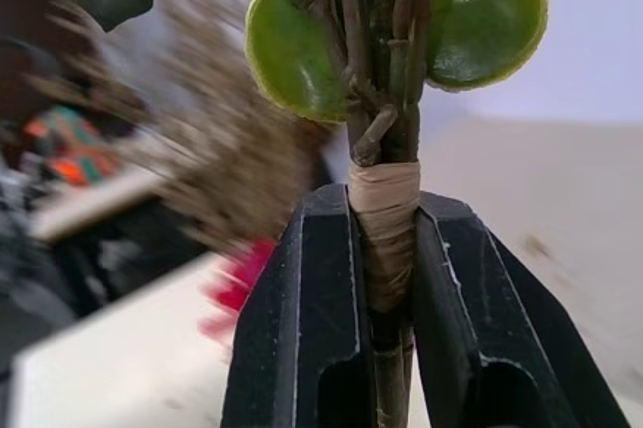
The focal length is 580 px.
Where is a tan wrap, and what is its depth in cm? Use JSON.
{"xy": [382, 191], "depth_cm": 8.4}
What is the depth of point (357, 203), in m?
0.09
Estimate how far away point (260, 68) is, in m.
0.10
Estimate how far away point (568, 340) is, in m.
0.07
